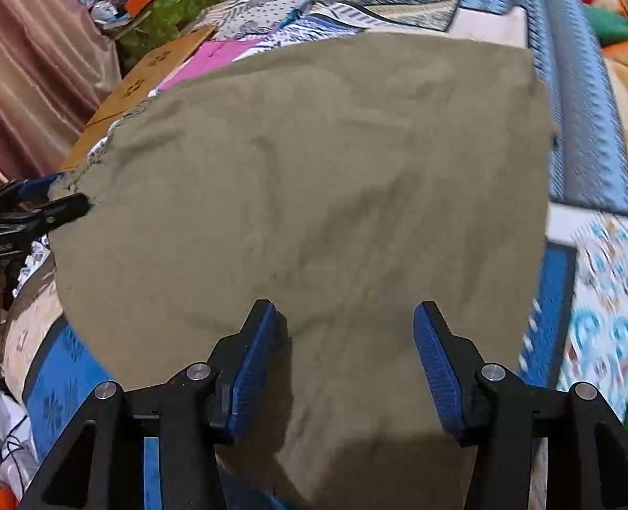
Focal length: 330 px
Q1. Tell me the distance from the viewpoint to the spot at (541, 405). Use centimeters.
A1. 6.2 cm

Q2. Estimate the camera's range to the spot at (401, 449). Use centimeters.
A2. 10.5 cm

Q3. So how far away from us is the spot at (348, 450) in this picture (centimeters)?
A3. 11.0 cm

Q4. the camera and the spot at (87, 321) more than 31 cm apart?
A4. No

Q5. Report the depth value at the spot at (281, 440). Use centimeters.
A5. 11.7 cm

